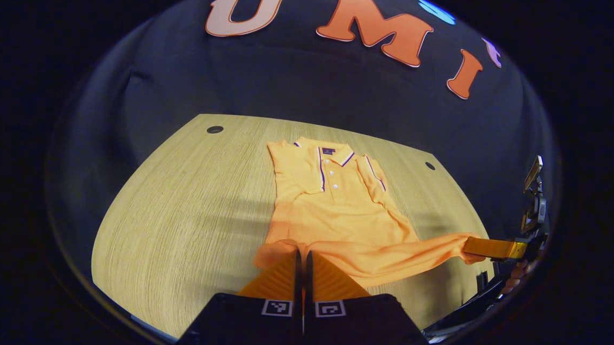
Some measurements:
distance from camera to the shirt located at (335,206)? A rough figure will do. Tell me briefly. Looks like 33 cm.
distance camera the point at (422,265)
A rough figure will do. Tell me briefly. Roughly 18 cm.
Does the camera see the point at (171,185) at a greater distance than the point at (244,141)? True or false? false
Check which of the point at (196,244) and the point at (416,220) is farther from the camera. Answer in a sentence. The point at (416,220) sits farther back.
distance from camera to the point at (324,184)? A rough figure will do. Tell me briefly. Around 38 cm.
Report the point-to-point distance between the shirt located at (335,206) and the point at (207,229). A rough figure will do. Tell me briefly. roughly 24 cm
What distance separates the point at (207,229) from the camera? A rough figure will do. Tell me briefly. Depth: 23 cm.
